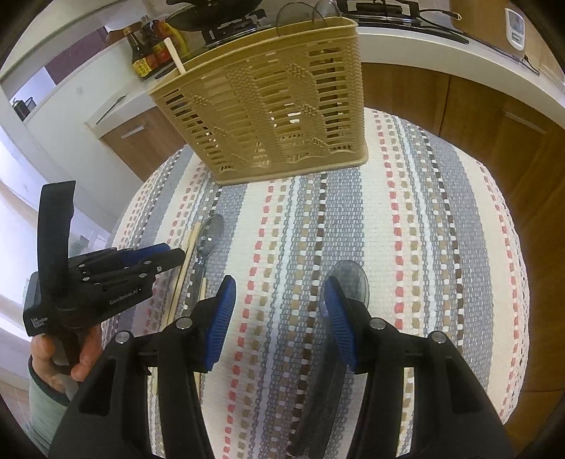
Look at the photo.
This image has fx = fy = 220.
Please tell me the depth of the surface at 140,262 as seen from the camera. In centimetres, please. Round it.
17 cm

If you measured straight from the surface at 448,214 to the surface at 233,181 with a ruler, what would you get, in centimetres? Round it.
24 cm

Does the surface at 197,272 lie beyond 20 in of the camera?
nope

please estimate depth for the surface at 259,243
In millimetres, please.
207 mm

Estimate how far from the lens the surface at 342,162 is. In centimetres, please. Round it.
22 cm

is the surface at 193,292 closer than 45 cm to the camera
yep

